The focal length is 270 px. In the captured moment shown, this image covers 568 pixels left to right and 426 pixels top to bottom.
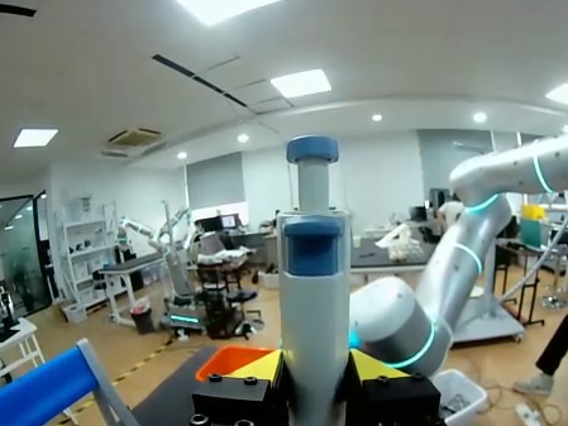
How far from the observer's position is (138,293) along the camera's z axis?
4218 millimetres

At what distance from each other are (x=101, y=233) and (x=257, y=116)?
3.392 m

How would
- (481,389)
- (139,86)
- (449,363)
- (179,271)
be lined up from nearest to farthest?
(481,389) < (449,363) < (139,86) < (179,271)

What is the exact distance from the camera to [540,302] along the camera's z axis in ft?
5.955

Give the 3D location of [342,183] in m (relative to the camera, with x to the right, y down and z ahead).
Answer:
(1.129, -0.585, 5.187)

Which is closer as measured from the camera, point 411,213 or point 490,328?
point 490,328

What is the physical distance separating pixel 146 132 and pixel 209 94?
1400 mm

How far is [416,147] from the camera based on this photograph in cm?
477.7

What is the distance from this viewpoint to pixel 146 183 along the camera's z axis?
17.303 ft

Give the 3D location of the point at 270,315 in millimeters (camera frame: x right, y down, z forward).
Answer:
(-171, 1139, 2856)

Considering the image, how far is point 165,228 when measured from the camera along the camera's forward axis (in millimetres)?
3067

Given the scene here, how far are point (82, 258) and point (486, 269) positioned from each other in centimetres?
550.4

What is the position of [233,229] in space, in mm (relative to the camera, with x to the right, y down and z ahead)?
(-1092, 338, 5735)

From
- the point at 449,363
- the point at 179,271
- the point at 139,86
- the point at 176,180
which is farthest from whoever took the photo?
the point at 176,180

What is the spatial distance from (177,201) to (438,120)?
19.069 ft

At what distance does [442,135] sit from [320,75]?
11.083ft

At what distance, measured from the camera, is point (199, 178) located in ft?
20.007

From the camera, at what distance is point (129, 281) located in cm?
276.5

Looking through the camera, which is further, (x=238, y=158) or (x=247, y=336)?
(x=238, y=158)

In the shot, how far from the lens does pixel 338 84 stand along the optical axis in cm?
300.8

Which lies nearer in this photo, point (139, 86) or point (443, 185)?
point (139, 86)

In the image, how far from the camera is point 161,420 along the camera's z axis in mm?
423

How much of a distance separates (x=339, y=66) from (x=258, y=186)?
3528mm
